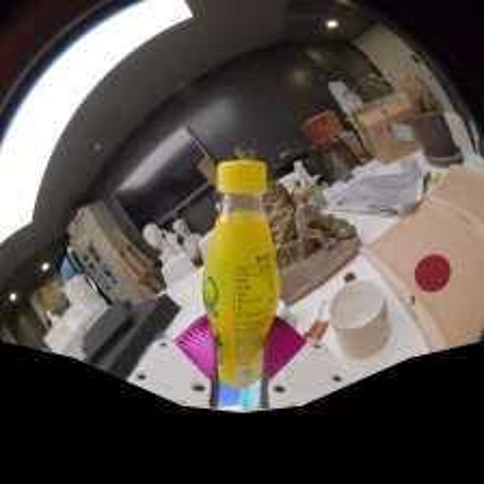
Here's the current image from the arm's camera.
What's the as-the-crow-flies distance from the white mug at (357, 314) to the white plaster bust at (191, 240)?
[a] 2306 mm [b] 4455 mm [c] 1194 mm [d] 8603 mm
a
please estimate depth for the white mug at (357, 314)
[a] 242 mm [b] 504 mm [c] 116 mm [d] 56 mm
a
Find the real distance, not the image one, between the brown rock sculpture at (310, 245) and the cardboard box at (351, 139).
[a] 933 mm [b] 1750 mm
b
